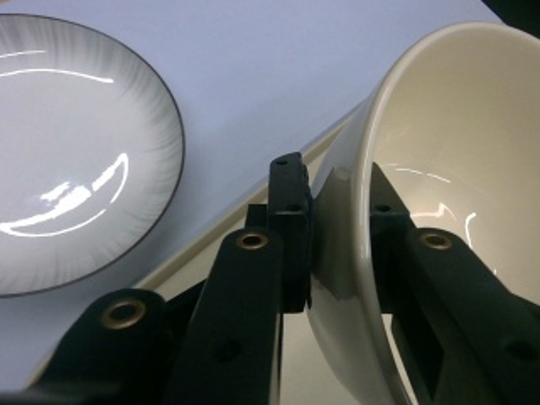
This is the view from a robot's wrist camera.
d_depth(the plate at [41, 152], the bowl at [496, 188]): 11.4 centimeters
farther one between point [486, 19] and point [37, 340]: point [486, 19]
front-most of point [34, 189], point [464, 350]: point [464, 350]
point [488, 17] distance from viewpoint: 41.9 centimeters
depth at point [90, 90]: 26.6 centimeters
